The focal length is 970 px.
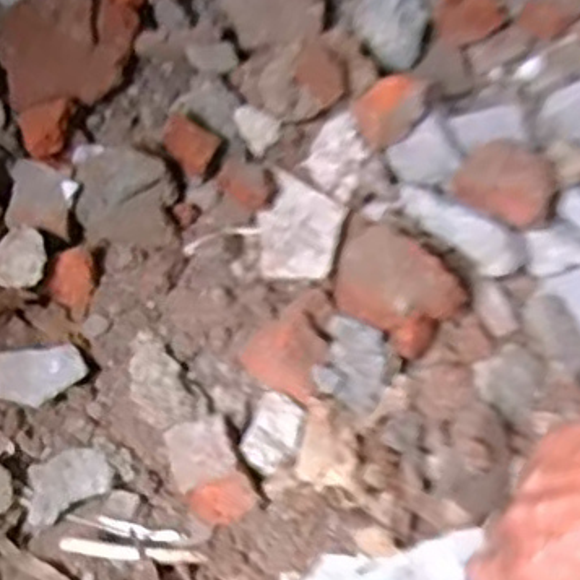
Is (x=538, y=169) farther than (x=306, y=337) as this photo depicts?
Yes

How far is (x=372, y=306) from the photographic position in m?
0.633

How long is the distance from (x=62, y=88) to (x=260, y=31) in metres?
0.154

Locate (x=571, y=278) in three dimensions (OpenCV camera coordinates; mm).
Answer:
(200, -8, 697)

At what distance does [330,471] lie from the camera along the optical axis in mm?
585

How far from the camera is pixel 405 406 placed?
61.2cm

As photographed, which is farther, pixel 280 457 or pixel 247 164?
pixel 247 164

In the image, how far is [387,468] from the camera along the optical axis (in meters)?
0.600

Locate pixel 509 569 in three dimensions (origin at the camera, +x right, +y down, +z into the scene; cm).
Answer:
(9.9, 12.6, 43.7)

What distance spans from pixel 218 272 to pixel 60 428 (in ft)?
0.495

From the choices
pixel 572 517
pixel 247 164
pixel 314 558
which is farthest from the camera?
pixel 247 164

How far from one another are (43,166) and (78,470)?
0.687ft

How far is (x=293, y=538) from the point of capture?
0.589m

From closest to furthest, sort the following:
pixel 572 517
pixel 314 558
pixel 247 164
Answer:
pixel 572 517 → pixel 314 558 → pixel 247 164

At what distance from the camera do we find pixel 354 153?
2.313 ft

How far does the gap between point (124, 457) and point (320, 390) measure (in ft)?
0.437

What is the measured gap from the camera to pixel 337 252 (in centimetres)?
66.7

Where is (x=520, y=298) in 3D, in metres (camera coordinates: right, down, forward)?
(0.168, 0.006, 0.712)

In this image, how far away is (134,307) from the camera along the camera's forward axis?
2.182 ft

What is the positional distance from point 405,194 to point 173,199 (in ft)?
0.548

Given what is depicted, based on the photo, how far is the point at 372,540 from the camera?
58.8 centimetres

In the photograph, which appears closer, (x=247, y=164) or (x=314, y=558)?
(x=314, y=558)

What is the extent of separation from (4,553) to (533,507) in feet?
1.136
